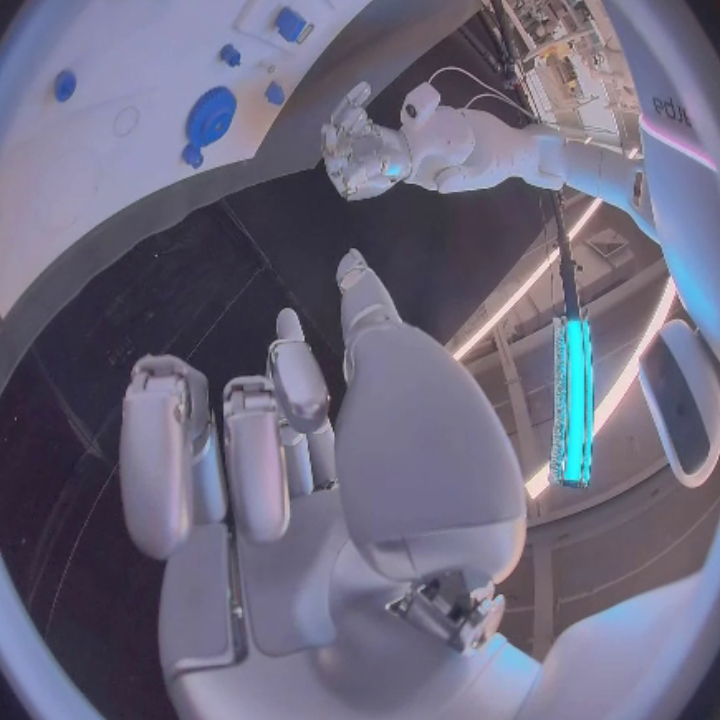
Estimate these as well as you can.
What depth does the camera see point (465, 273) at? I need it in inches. 47
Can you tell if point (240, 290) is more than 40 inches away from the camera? no
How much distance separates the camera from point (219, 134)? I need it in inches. 7
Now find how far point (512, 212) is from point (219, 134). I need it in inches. 59
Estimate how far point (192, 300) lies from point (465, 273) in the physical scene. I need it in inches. 53
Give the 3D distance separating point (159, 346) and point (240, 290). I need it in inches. 13
